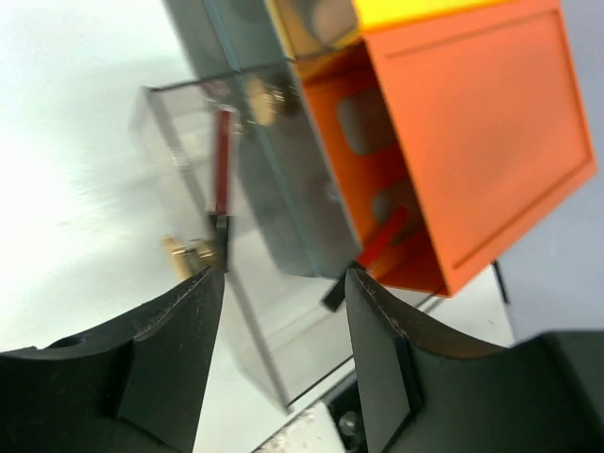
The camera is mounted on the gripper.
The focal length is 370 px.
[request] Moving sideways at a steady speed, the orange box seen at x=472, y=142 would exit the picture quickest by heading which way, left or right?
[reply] right
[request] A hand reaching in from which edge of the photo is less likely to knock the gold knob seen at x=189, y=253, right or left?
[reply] right
